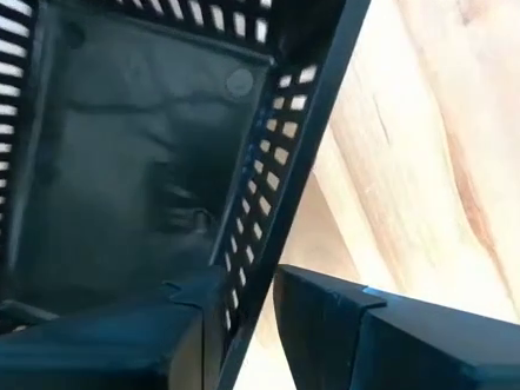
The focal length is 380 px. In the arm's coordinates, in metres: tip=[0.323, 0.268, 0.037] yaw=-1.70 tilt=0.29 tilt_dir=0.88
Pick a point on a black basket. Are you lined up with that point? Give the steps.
Black basket: pixel (90, 171)
Where the gripper would land: (250, 281)
Gap right in the image ≈ -0.078 m
Gap up in the image ≈ 0.027 m
Image right, in the arm's axes = (cos(yaw), sin(yaw)) = (cos(-1.70), sin(-1.70)) = (-0.129, -0.992)
Image up, in the arm's axes = (-sin(yaw), cos(yaw)) = (0.992, -0.129)
Move = gap right × image right + gap up × image up = -0.078 × (-0.129, -0.992) + 0.027 × (0.992, -0.129) = (0.037, 0.074) m
Goal = tip + move = (0.323, 0.268) + (0.037, 0.074) = (0.360, 0.342) m
Length of the move = √(0.037² + 0.074²) = 0.083 m
Lined up (within 0.02 m)? 0.083 ≥ 0.02, so no
